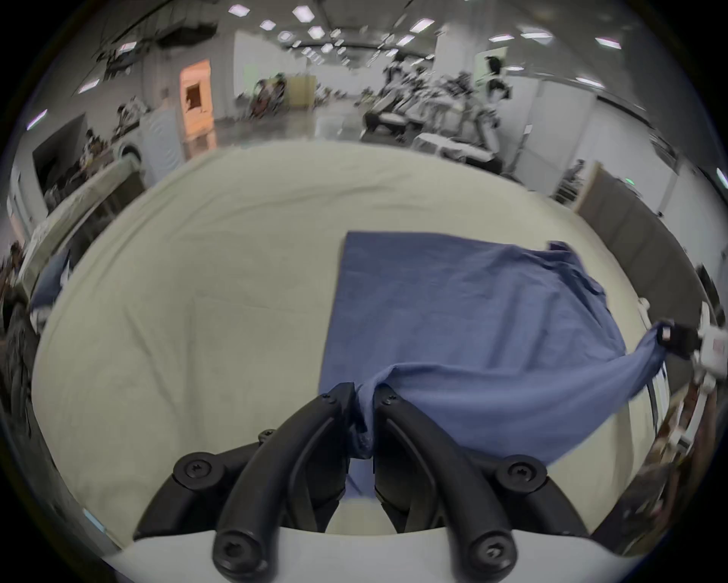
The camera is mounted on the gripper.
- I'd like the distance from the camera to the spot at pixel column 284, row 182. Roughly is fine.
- 42 cm
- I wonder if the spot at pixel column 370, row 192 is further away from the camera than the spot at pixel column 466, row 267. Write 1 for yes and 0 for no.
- 1
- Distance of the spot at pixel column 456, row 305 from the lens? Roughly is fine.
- 25 cm
